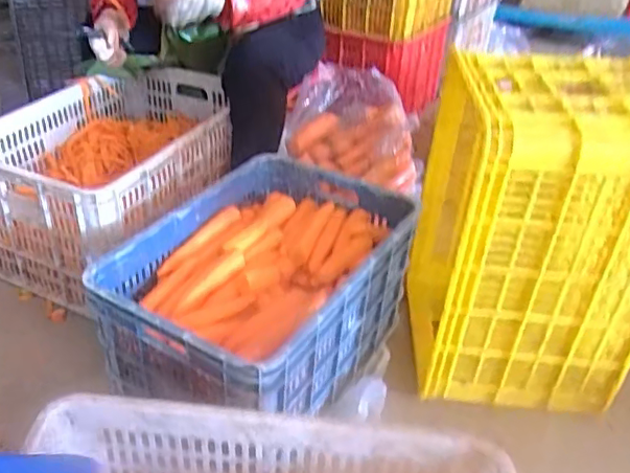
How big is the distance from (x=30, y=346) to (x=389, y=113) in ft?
3.076

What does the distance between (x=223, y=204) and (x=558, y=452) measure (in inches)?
28.53

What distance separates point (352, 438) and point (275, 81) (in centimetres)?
102.1

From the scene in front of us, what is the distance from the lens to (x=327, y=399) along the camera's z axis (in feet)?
3.430

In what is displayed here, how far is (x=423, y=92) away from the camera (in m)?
2.273

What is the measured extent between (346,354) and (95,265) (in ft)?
1.494

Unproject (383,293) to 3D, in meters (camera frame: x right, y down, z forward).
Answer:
(0.121, 0.103, 1.131)

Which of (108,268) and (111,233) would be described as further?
(111,233)

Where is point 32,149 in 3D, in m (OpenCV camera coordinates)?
(-0.669, -0.207, 1.361)

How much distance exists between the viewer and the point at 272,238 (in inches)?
45.23

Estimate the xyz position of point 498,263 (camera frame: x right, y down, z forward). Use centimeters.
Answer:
(26.8, 3.9, 94.5)

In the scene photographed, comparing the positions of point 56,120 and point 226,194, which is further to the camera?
point 56,120

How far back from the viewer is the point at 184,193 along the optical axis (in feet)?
4.353

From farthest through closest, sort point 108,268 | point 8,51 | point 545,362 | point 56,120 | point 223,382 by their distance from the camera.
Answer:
point 8,51 > point 56,120 > point 545,362 > point 108,268 > point 223,382

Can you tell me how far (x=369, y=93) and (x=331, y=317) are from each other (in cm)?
84.4

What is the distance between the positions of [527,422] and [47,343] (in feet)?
3.053

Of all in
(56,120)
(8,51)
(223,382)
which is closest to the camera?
(223,382)

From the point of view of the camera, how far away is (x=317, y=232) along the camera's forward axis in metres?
1.176

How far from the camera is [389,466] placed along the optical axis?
2.372ft

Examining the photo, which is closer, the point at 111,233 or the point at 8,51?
the point at 111,233

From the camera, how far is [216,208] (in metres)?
1.182

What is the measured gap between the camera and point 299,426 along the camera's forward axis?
698mm

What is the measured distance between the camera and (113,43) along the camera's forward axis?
4.409 feet
